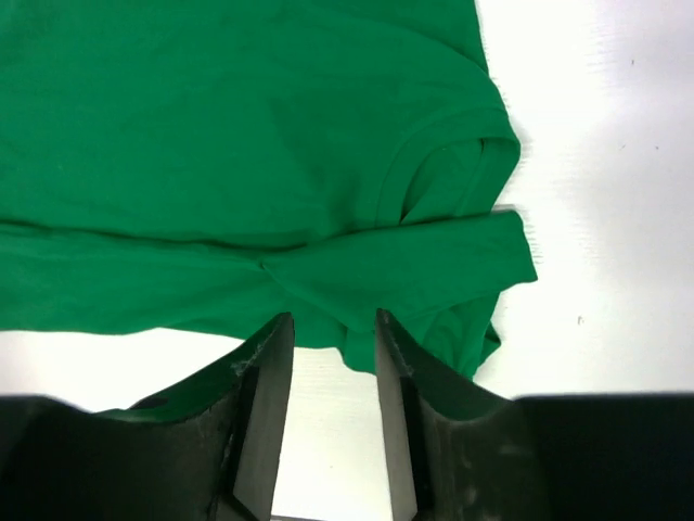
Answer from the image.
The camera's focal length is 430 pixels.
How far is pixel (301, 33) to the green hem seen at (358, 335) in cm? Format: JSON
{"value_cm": 21.5}
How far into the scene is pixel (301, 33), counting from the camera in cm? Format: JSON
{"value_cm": 27.8}
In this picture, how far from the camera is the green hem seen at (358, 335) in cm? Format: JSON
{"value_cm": 32.9}
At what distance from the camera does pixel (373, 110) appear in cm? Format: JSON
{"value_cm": 28.8}
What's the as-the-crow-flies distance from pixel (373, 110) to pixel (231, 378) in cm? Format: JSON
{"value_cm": 24.0}
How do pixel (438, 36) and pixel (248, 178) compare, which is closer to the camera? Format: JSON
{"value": "pixel (438, 36)"}
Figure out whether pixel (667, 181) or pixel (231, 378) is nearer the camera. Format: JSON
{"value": "pixel (231, 378)"}
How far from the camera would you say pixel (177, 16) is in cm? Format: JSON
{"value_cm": 29.0}
